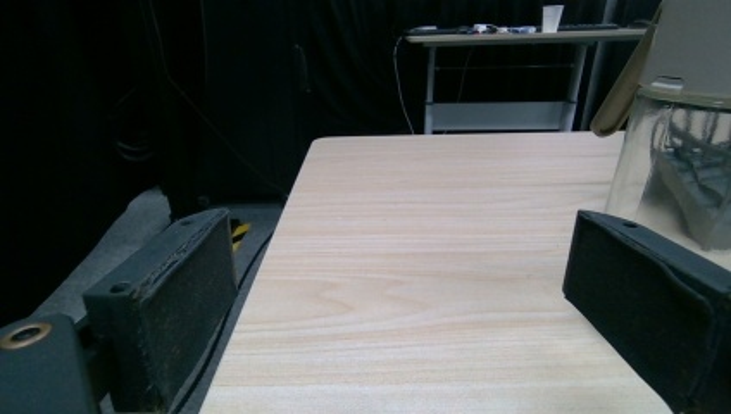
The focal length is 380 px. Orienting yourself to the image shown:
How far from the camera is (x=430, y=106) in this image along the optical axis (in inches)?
78.12

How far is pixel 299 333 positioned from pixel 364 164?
0.258 metres

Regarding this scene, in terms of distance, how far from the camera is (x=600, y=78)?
226.8 centimetres

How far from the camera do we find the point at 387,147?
18.78 inches

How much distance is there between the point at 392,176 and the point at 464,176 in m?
0.073

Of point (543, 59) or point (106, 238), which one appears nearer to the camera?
point (106, 238)

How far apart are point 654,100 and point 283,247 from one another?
216mm

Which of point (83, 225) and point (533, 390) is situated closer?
point (533, 390)

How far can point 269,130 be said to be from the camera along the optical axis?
1608 mm

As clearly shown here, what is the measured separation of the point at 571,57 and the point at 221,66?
184.9cm

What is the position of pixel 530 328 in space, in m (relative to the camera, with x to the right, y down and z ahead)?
(0.082, 0.060, 0.184)

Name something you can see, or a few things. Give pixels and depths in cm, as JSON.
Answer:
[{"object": "jar", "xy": [681, 130], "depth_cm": 13.3}]

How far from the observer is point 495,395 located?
0.496 feet

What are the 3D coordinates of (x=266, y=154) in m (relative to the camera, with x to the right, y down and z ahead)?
(-0.436, -0.234, 1.649)

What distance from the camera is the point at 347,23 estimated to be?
2074mm

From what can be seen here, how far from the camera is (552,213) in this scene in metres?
0.297

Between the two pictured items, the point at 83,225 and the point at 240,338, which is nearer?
the point at 240,338

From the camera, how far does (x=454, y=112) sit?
201.4 cm
